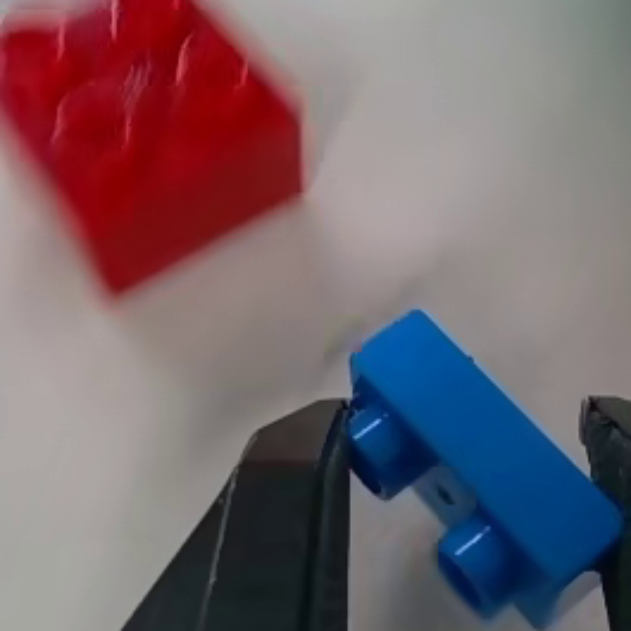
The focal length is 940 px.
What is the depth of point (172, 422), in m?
0.12
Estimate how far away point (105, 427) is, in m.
0.12
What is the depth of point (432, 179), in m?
0.14
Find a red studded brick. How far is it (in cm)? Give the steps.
Position in the image: (144, 117)
Edge pixels: (72, 5), (222, 234)
Size in pixels = √((222 − 72)² + (234 − 5)²) = 274 px
Real size ≈ 3.4 cm
Distance from the camera = focal length × real size / size in pixels = 940 × 3.4 / 274 = 11.7 cm
